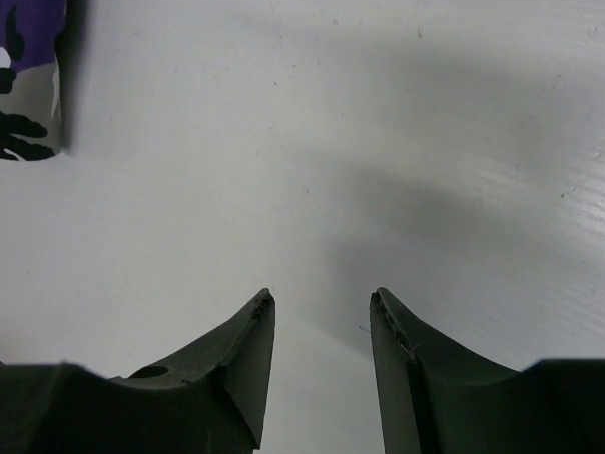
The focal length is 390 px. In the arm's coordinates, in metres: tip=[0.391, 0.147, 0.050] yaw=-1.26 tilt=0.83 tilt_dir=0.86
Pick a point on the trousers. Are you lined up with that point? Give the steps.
Trousers: at (25, 74)
Where the gripper would land, going straight down: (378, 273)
Gap right in the image ≈ -0.244 m
Gap up in the image ≈ 0.120 m
Image right, in the arm's axes = (cos(yaw), sin(yaw)) = (cos(-1.26), sin(-1.26)) = (0.306, -0.952)
Image up, in the arm's axes = (-sin(yaw), cos(yaw)) = (0.952, 0.306)
Move = gap right · image right + gap up · image up = -0.244 · (0.306, -0.952) + 0.120 · (0.952, 0.306) = (0.040, 0.269) m
New position = tip + move = (0.391, 0.147) + (0.040, 0.269) = (0.431, 0.416) m
Length of the move = √(0.040² + 0.269²) = 0.272 m
Lined up (within 0.02 m)? 0.272 ≥ 0.02, so no
